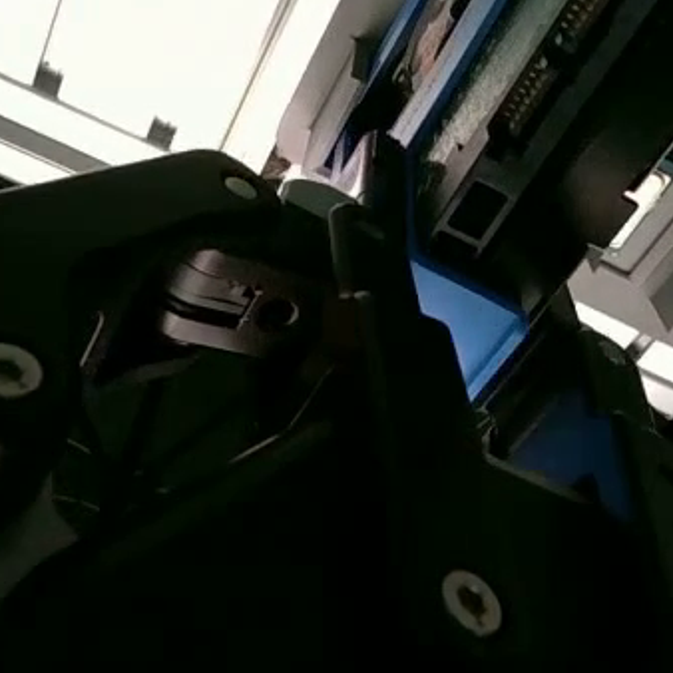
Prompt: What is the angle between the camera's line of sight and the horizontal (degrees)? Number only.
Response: 55

